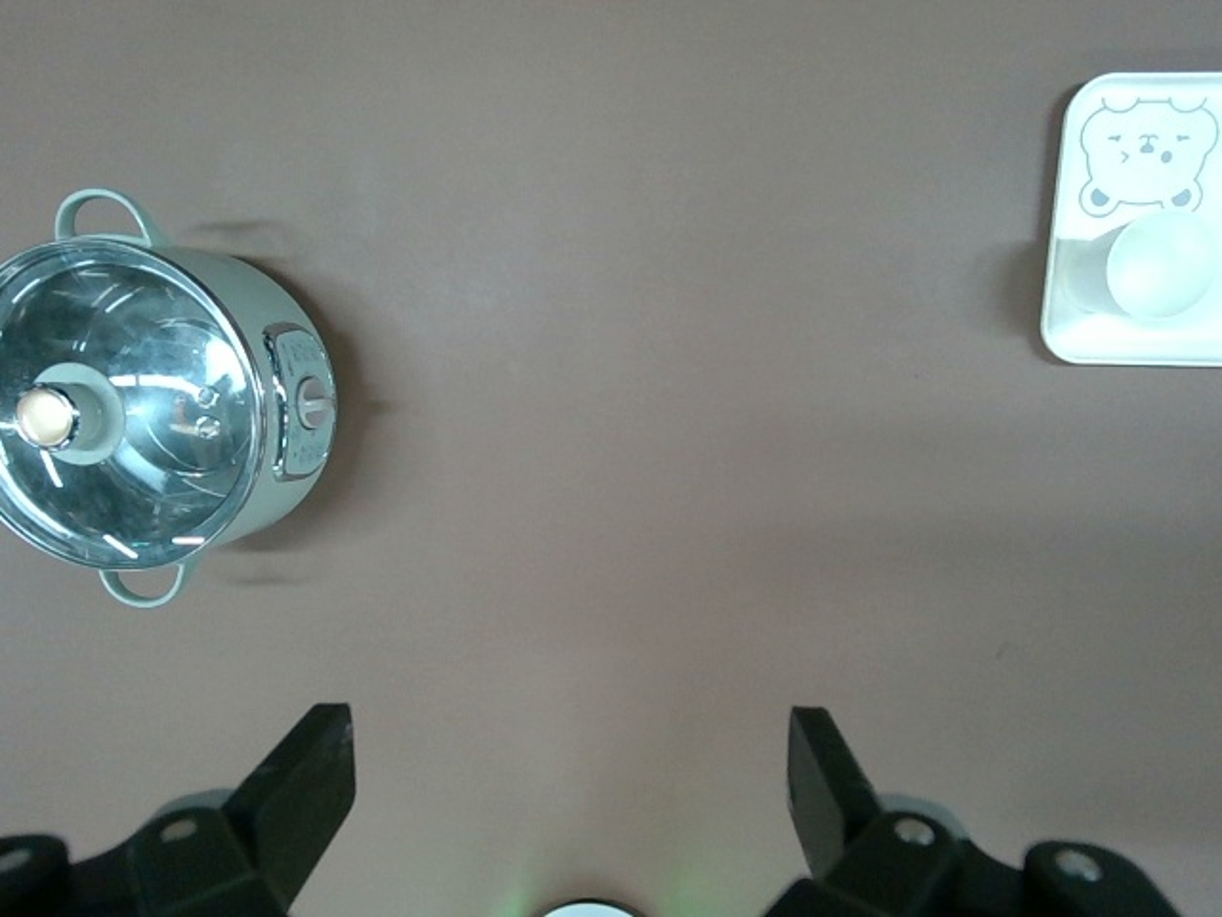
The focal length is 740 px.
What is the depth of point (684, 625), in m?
0.670
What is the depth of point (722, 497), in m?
0.648
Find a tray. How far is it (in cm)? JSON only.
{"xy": [1072, 327], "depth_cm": 59.7}
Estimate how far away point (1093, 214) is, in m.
0.588
